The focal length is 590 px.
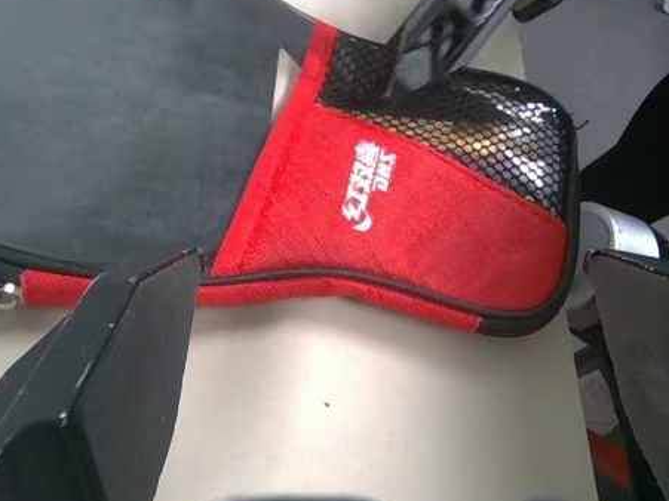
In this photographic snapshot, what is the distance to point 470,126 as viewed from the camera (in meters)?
0.219

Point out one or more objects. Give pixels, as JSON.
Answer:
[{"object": "mesh pocket", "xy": [469, 140]}]

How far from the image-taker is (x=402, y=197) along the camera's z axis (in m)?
0.200

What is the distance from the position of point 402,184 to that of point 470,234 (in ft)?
0.096

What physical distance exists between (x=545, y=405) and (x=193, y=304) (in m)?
0.140

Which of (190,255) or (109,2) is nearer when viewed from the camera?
(190,255)

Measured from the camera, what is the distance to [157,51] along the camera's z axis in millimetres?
226

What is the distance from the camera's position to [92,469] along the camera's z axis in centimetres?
6.3

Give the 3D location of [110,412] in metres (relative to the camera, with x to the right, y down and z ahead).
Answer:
(-0.025, 0.018, 0.066)

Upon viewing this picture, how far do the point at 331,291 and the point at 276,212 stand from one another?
0.031 metres

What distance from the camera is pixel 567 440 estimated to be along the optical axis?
0.193 metres

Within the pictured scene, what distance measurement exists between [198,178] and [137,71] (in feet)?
0.185

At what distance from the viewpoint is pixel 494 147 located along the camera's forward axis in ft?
0.710

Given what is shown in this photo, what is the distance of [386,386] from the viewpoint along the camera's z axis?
0.621 ft

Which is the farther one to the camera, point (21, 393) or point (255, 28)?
point (255, 28)

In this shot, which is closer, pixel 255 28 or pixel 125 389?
pixel 125 389

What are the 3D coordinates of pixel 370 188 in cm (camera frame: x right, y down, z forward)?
(1.2, -2.1, 19.9)

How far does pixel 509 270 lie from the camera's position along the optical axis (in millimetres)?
200
